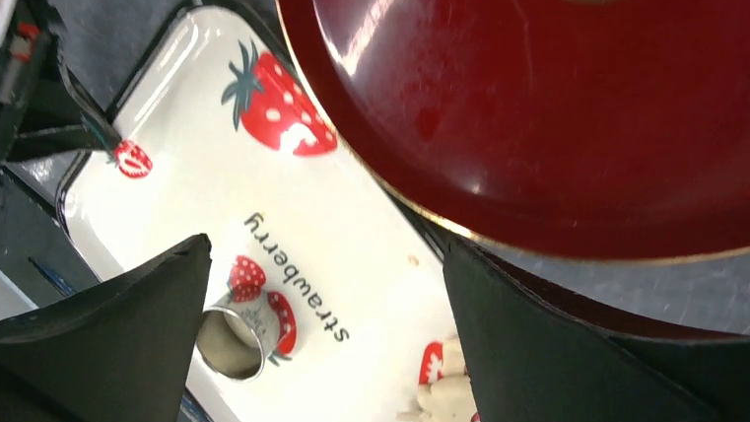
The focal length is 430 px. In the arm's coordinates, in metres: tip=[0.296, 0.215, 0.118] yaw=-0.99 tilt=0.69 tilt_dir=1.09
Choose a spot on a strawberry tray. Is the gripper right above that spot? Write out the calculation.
Strawberry tray: at (190, 182)
Where the gripper would land: (390, 181)
Offset right in the picture ~ -0.154 m
Offset up in the picture ~ -0.021 m
Picture right, in the arm's axes = (cos(yaw), sin(yaw)) = (cos(-0.99), sin(-0.99)) = (0.549, -0.836)
Picture up, in the arm's axes = (-sin(yaw), cos(yaw)) = (0.836, 0.549)
Move = offset right * picture right + offset up * picture up = -0.154 * (0.549, -0.836) + (-0.021) * (0.836, 0.549) = (-0.102, 0.117) m
Target = tip + move = (0.296, 0.215) + (-0.102, 0.117) = (0.194, 0.332) m
Length of the move = sqrt((-0.102)**2 + 0.117**2) = 0.155 m
Lined up (within 0.02 m)? 0.155 >= 0.02, so no
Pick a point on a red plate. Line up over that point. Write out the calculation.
Red plate: at (546, 94)
Where the gripper would land: (390, 181)
Offset right in the picture ~ 0.070 m
Offset up in the picture ~ 0.047 m
Picture right, in the arm's axes = (cos(yaw), sin(yaw)) = (cos(-0.99), sin(-0.99)) = (0.549, -0.836)
Picture up, in the arm's axes = (-sin(yaw), cos(yaw)) = (0.836, 0.549)
Move = offset right * picture right + offset up * picture up = 0.070 * (0.549, -0.836) + 0.047 * (0.836, 0.549) = (0.078, -0.033) m
Target = tip + move = (0.296, 0.215) + (0.078, -0.033) = (0.374, 0.182) m
Length of the move = sqrt(0.078**2 + (-0.033)**2) = 0.085 m
Lined up to begin with (within 0.02 m)? 0.085 >= 0.02, so no
